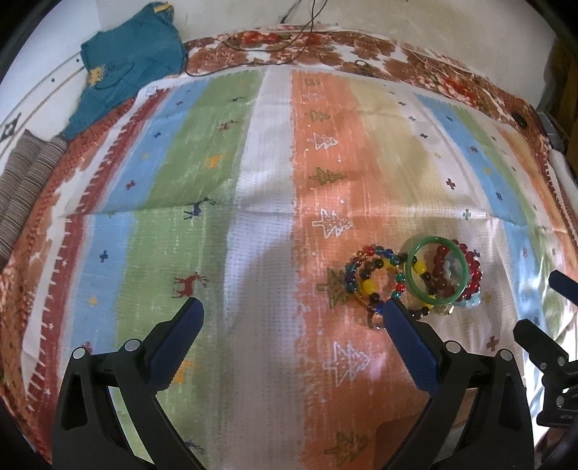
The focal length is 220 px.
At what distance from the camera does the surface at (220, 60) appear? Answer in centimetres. 45.3 centimetres.
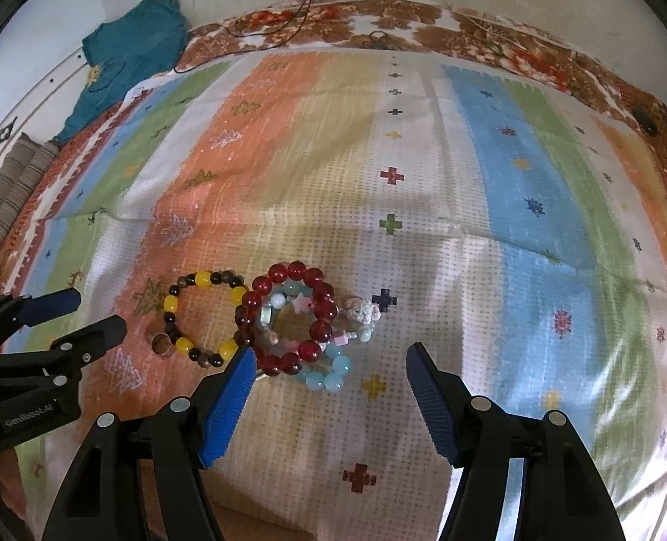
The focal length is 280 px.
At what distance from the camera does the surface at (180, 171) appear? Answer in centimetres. 26.5 centimetres.
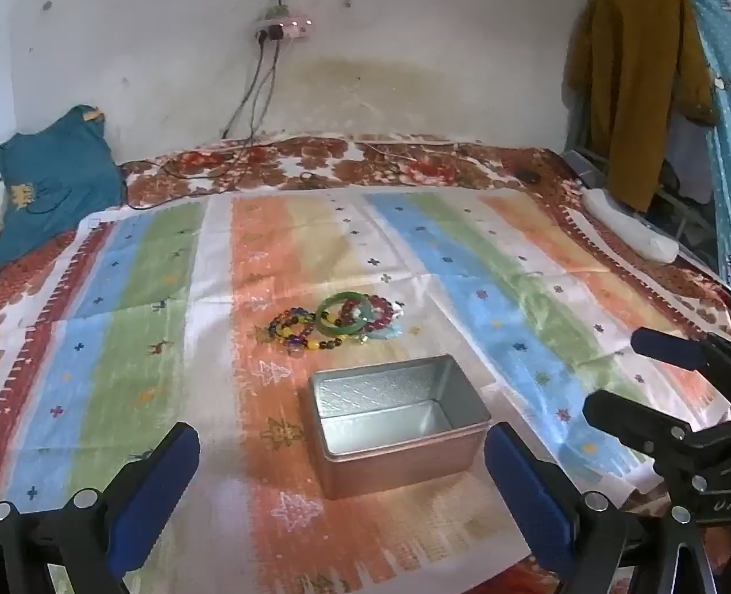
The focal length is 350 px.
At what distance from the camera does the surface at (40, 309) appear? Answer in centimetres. 41.1 centimetres.
